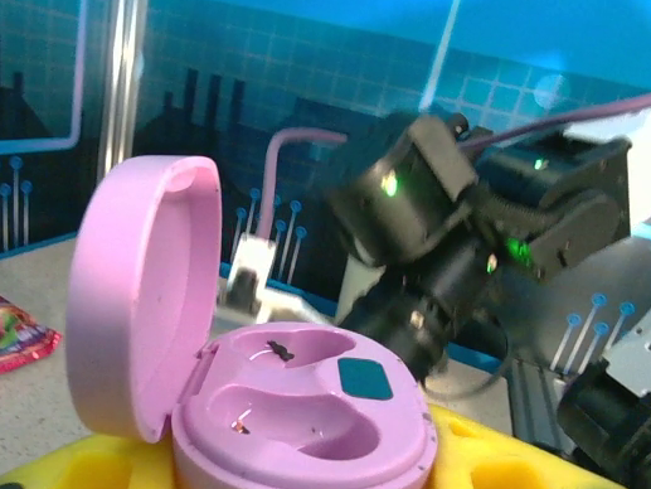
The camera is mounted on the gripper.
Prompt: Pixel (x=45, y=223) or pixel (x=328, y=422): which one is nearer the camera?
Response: Pixel (x=328, y=422).

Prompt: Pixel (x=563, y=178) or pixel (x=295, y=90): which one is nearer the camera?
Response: Pixel (x=563, y=178).

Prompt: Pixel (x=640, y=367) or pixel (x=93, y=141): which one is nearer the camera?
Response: Pixel (x=640, y=367).

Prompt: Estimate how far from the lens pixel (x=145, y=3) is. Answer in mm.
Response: Approx. 788 millimetres.

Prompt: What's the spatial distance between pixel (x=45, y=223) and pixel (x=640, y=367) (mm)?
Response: Approx. 812 millimetres.

